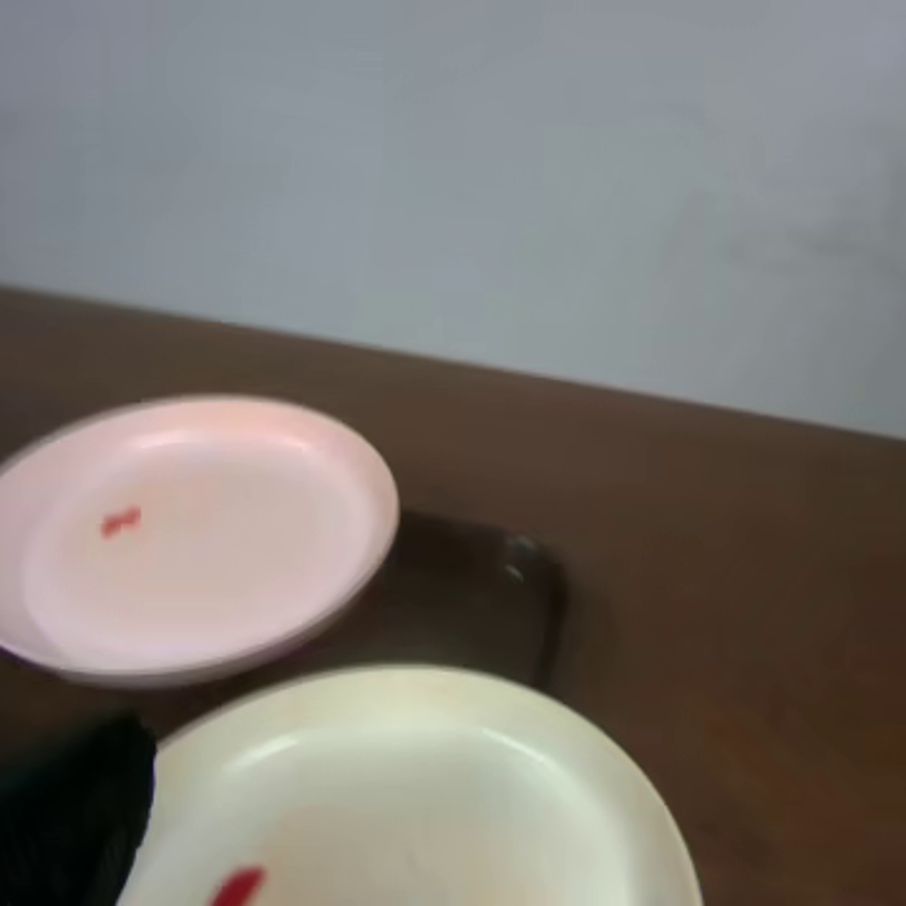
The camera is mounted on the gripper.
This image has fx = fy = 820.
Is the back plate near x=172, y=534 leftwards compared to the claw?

yes

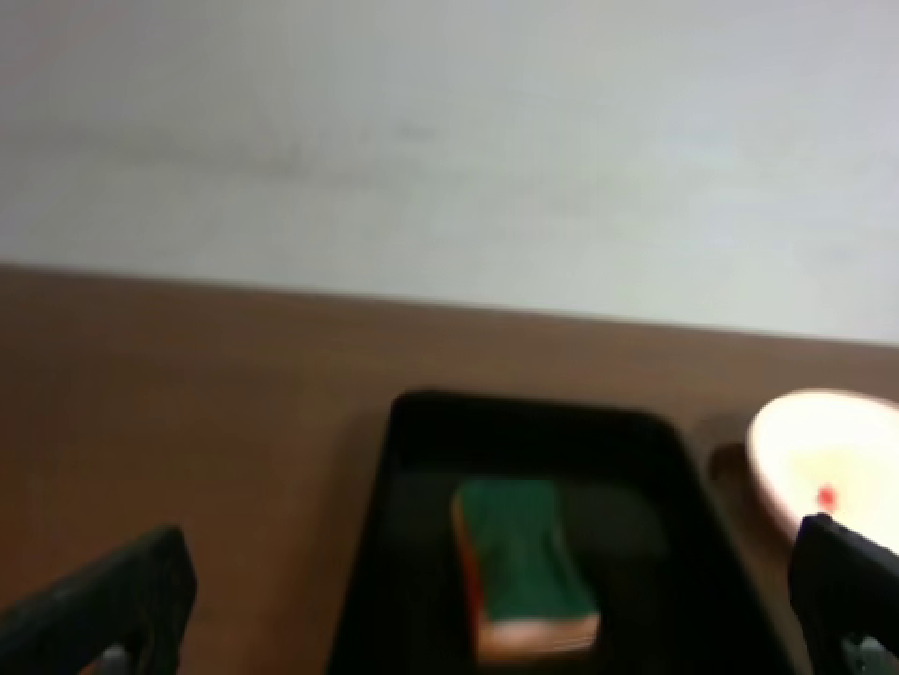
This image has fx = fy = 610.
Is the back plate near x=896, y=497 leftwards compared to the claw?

no

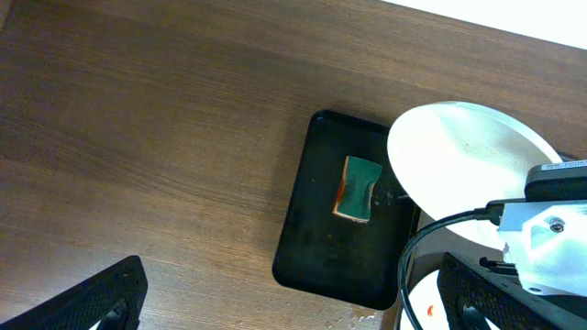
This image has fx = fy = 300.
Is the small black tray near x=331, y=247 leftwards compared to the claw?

no

